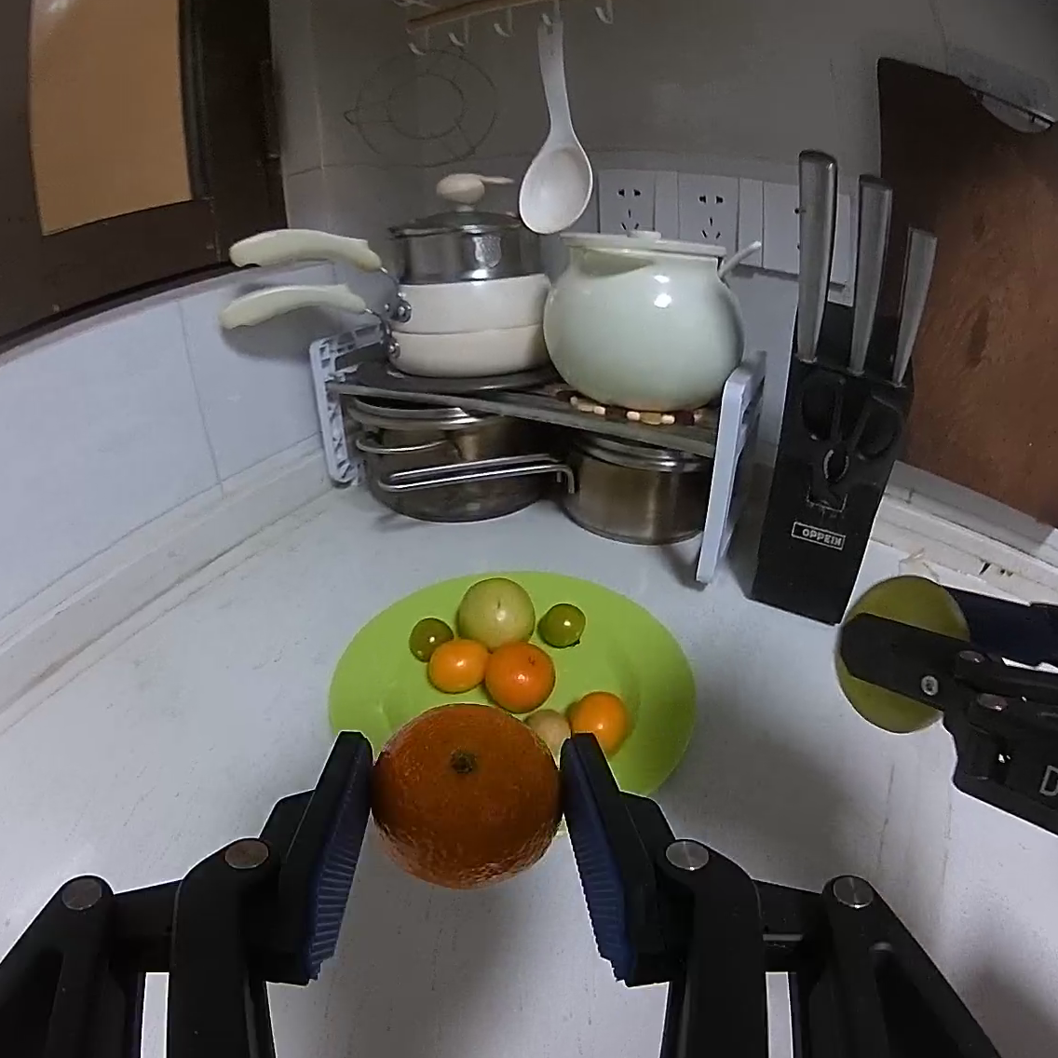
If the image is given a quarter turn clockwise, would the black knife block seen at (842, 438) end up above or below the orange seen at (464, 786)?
Below.
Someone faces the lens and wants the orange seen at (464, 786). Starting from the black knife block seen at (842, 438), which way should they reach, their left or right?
Right.
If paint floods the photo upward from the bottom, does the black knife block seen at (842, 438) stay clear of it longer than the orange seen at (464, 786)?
Yes.
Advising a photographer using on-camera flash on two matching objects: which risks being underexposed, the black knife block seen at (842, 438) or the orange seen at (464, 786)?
The black knife block.
